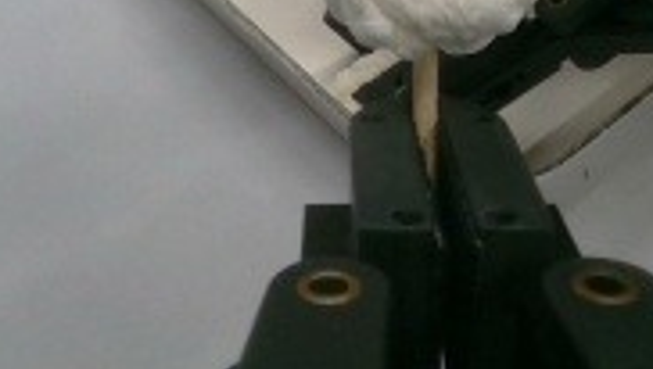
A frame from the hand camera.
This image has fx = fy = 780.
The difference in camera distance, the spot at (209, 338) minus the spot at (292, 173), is -2.4 centimeters.
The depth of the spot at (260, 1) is 21.0 centimeters.
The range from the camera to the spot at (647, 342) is 5.8 centimeters.
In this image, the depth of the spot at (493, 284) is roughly 7.2 centimeters.
